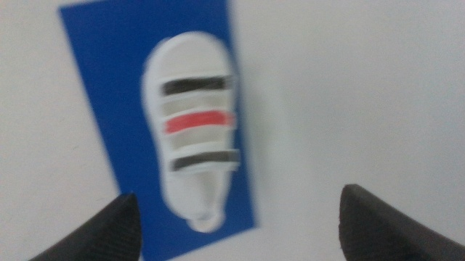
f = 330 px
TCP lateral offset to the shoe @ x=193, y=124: 0.027 m left.
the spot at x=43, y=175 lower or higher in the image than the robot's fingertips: Higher.
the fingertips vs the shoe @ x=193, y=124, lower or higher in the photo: Lower.
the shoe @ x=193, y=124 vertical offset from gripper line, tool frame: 0.005 m up.
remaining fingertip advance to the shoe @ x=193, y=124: 0.085 m.
